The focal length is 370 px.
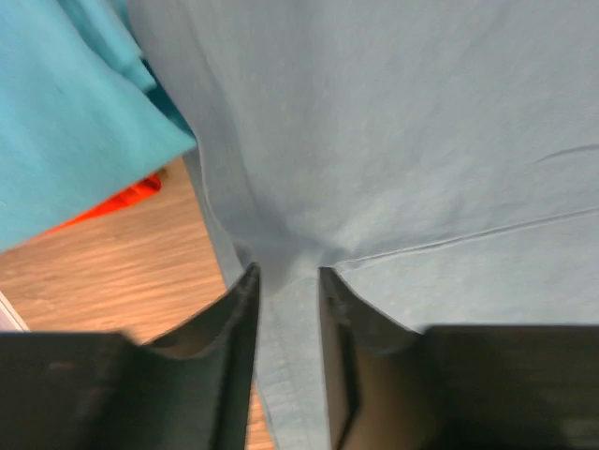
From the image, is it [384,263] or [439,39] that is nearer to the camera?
[439,39]

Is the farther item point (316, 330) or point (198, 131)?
point (316, 330)

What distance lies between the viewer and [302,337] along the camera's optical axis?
0.226 m

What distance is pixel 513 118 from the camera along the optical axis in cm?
16.3

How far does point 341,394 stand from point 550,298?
180 millimetres

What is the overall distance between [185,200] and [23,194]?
7.0 centimetres

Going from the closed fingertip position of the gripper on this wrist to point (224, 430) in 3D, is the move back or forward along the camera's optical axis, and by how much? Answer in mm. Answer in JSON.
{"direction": "back", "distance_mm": 79}

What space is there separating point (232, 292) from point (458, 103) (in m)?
0.127

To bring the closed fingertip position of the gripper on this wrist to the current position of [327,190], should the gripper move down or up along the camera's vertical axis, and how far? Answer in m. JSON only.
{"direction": "up", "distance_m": 0.036}

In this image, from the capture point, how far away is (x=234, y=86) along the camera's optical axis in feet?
0.546

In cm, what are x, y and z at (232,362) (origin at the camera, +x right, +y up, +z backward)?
(-1.3, -2.7, -7.2)

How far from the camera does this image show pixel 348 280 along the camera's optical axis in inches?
8.09

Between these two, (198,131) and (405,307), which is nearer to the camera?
(198,131)

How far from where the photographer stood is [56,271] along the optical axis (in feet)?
0.717

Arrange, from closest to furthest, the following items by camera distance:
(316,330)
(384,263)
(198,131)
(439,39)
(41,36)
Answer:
(41,36) → (439,39) → (198,131) → (384,263) → (316,330)

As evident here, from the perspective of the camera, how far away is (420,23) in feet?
0.492

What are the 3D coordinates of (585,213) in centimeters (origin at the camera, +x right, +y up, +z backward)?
(14.0, 0.7, -17.8)

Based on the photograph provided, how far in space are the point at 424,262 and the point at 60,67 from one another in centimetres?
18.2

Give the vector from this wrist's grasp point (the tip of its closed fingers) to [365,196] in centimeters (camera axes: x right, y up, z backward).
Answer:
(3.6, 3.3, -3.4)

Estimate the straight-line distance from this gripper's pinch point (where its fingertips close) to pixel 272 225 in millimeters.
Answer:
50

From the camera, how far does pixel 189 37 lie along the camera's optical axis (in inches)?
6.25

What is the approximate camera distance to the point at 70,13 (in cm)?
12.5

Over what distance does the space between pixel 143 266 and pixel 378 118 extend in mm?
153

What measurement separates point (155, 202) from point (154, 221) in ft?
0.039

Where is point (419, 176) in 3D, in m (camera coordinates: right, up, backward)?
(0.058, 0.024, -0.177)

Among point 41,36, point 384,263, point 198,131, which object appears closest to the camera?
point 41,36

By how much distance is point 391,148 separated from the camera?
173 millimetres
